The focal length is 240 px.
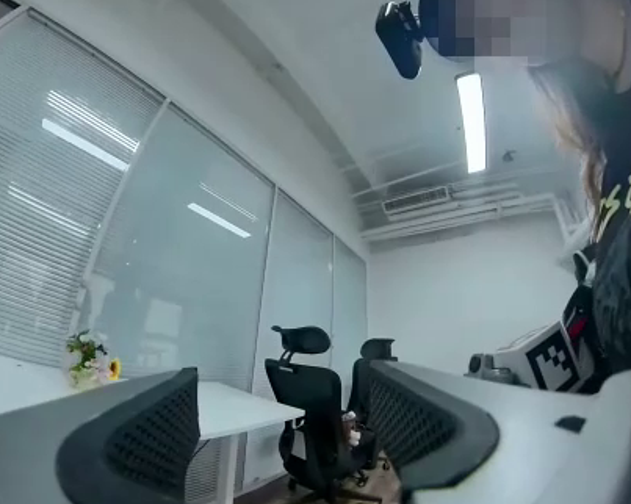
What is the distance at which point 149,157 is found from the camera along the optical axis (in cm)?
103.9

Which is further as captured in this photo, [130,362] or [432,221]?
[432,221]

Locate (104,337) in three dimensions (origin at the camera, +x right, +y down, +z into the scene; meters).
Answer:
(-0.706, 0.303, 0.591)

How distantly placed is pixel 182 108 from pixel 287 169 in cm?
116.5

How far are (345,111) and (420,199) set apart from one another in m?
1.571

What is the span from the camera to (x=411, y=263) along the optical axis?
11.972ft

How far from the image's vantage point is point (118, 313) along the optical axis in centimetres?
81.2

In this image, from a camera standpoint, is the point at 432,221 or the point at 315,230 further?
the point at 432,221

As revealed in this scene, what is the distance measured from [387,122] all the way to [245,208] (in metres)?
2.111

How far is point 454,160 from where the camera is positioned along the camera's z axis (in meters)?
3.058

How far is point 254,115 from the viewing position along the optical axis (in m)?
1.907

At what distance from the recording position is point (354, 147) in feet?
9.615

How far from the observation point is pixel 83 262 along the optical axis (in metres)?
0.710

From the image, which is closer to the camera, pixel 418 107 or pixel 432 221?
pixel 418 107

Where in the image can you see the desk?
(13, 382)

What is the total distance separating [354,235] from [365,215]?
2.551 ft

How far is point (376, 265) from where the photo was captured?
3.888 metres

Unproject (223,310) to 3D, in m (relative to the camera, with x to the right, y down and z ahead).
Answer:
(-0.550, 0.361, 1.331)
